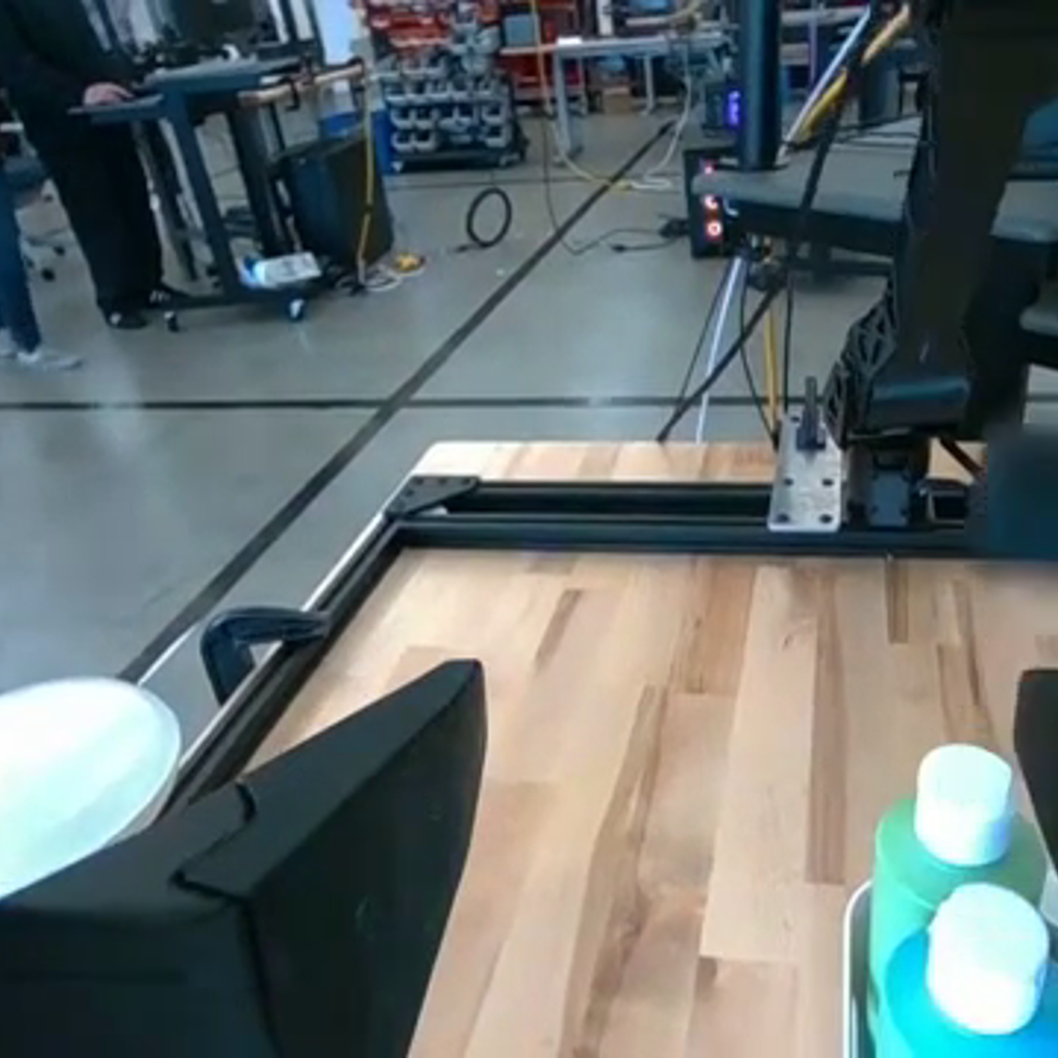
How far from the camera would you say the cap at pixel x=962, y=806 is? about 26.1 cm
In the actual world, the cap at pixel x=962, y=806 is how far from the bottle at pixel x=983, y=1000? about 5.3 cm
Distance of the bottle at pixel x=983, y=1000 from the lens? about 22.2 cm
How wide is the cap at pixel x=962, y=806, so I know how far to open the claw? about 2.5 cm
